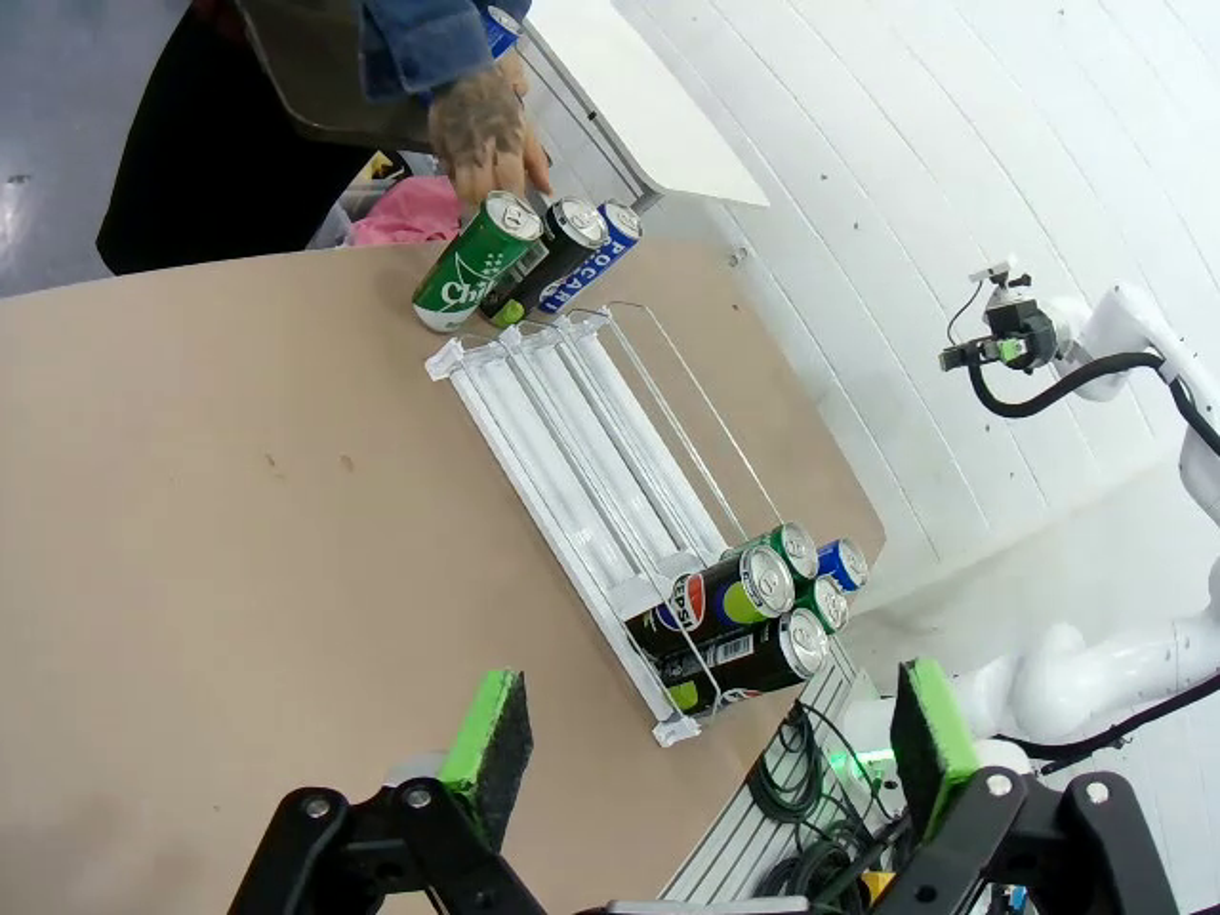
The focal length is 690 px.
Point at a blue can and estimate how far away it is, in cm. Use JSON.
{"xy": [841, 561], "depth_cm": 60.3}
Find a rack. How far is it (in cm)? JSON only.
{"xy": [565, 401], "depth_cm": 64.8}
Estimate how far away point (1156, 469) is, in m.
1.380
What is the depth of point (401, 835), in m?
0.092
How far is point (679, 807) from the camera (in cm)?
53.0
